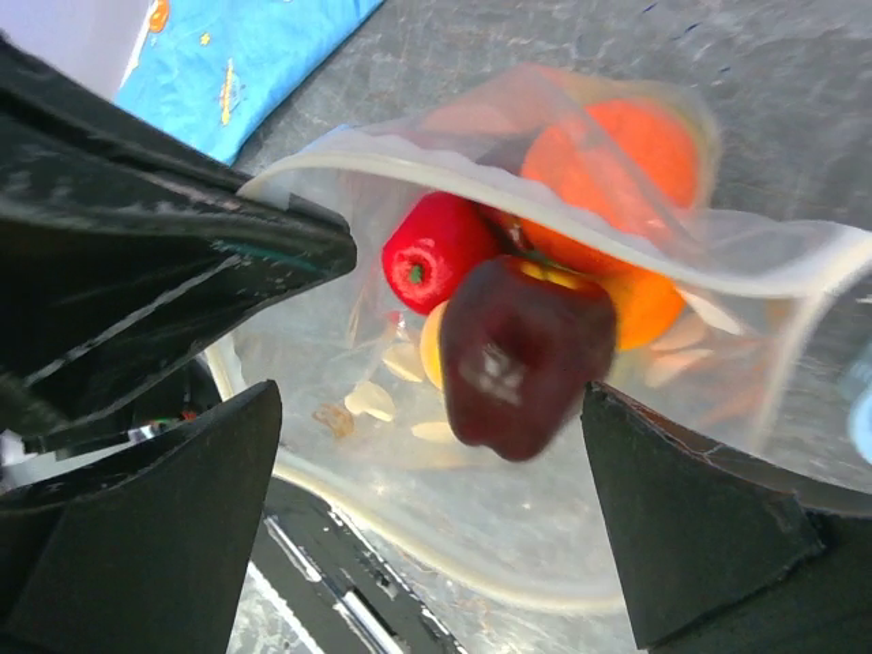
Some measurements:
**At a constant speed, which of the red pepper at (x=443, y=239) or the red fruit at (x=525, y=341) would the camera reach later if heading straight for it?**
the red pepper

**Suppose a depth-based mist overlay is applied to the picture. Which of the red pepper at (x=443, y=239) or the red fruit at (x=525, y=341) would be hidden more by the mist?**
the red pepper

